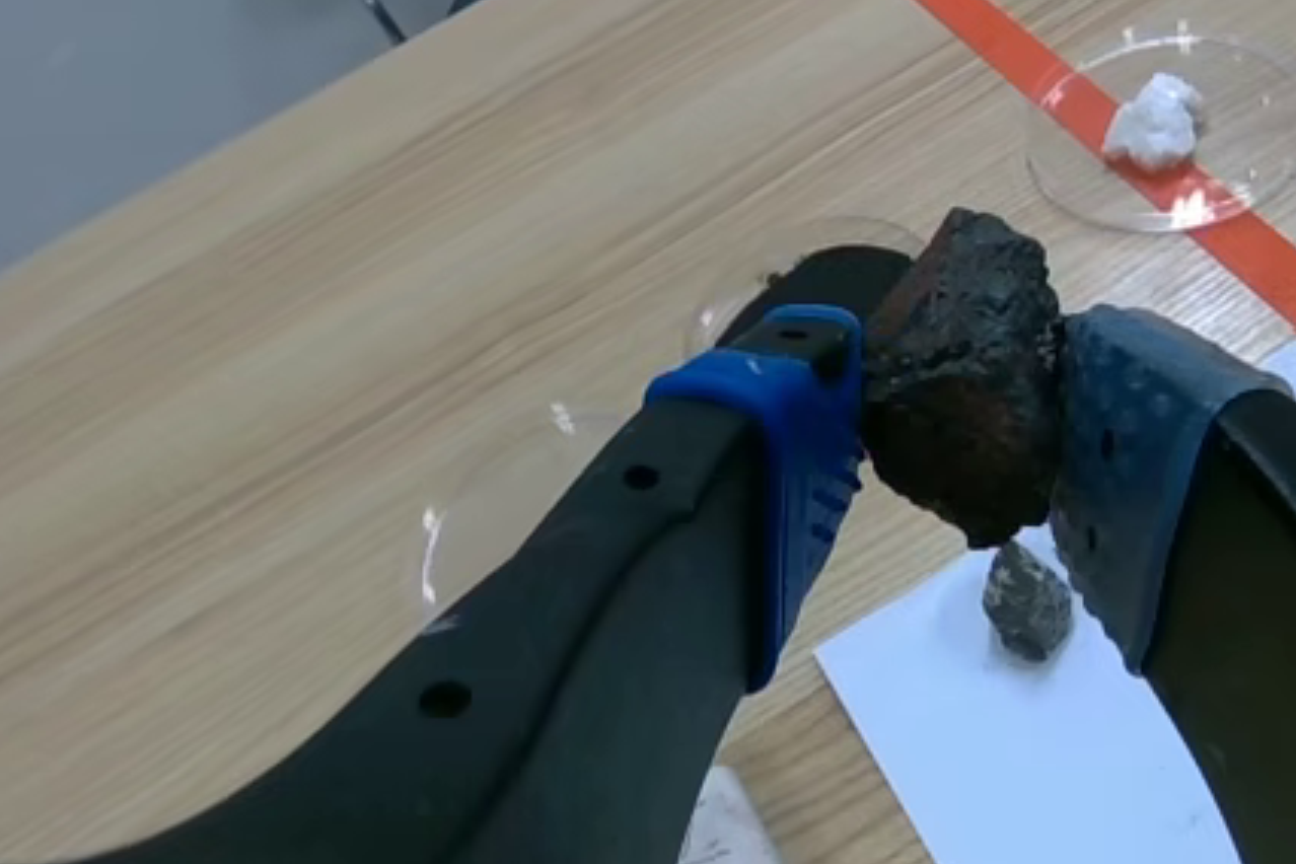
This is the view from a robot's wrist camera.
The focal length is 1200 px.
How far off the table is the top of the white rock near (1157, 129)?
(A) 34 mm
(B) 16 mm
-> B
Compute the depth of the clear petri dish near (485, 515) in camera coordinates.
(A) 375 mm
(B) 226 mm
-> A
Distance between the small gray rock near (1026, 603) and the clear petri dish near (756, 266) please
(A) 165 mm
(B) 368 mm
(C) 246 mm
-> A
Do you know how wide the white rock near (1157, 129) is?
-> 27 mm.
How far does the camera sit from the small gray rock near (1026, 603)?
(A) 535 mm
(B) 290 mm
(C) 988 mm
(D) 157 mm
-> B
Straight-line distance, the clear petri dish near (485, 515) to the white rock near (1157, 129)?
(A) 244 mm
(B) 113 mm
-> A
